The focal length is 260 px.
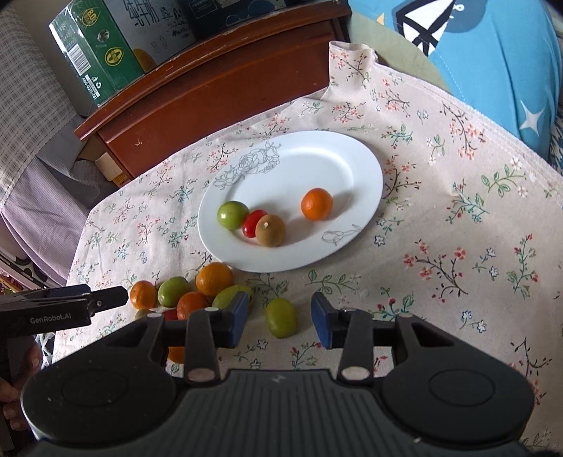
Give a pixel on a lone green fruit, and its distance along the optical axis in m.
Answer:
(280, 317), 0.183 m

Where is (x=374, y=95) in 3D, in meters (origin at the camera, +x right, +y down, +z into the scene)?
(0.131, -0.193, 0.304)

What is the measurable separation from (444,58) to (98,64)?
439mm

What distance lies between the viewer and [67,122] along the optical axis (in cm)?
48.5

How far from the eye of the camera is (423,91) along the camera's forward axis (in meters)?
0.19

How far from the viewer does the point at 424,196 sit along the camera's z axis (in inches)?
8.55

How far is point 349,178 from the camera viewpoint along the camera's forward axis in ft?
0.85

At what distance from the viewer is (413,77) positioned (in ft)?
0.62

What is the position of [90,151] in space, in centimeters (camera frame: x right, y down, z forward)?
(-49.9, -22.6, 53.7)

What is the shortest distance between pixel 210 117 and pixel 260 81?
10.2 centimetres

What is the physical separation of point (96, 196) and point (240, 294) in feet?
2.10

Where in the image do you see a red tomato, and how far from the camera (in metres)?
[253,222], 0.246 metres

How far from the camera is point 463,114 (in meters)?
0.15

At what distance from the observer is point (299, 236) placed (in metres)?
0.24

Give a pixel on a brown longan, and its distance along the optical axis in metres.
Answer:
[270, 230], 0.224 metres

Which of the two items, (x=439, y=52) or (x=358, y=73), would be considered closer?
(x=439, y=52)

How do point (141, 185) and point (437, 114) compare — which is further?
point (141, 185)

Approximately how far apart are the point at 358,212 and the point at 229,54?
294 mm

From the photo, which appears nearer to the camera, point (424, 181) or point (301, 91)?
point (424, 181)

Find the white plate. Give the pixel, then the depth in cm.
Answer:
(366, 176), 24.5 cm

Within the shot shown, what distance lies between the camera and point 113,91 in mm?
302
